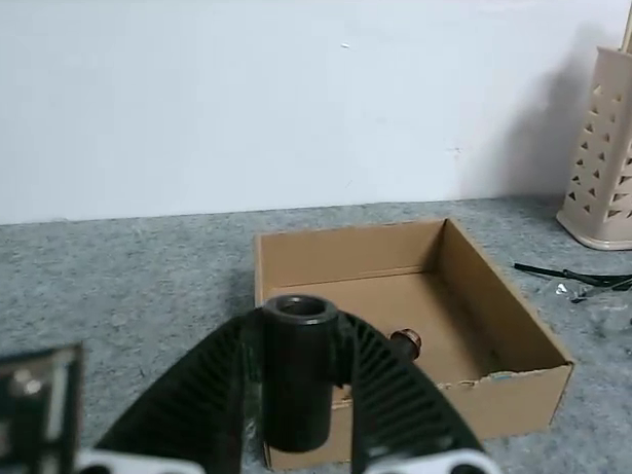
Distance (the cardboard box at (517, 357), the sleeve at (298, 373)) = 215 millimeters
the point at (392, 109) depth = 441 millimeters
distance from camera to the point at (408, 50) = 418 millimeters
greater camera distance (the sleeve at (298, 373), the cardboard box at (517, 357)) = the cardboard box
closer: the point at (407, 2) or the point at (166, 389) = the point at (166, 389)
